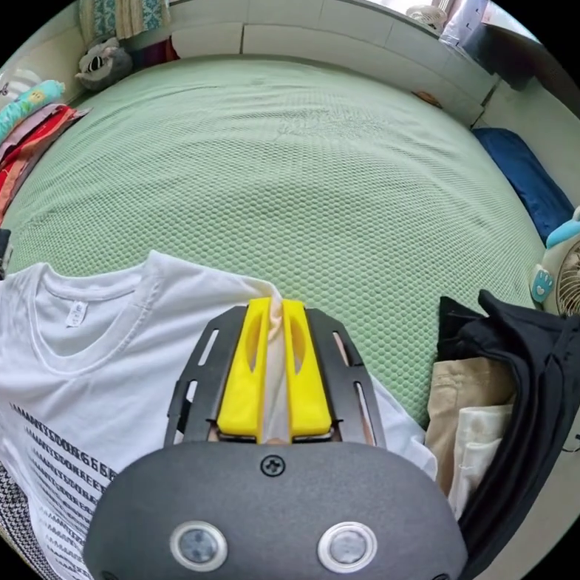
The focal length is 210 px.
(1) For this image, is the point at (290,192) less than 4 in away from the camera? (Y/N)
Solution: N
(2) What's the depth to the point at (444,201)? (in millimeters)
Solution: 262 mm from the camera.
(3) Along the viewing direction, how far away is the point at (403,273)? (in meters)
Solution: Around 0.196 m.
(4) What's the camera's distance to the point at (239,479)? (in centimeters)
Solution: 3.7 cm, roughly.
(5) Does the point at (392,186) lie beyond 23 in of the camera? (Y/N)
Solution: N
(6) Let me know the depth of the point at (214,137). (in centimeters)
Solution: It's roughly 25.1 cm from the lens.
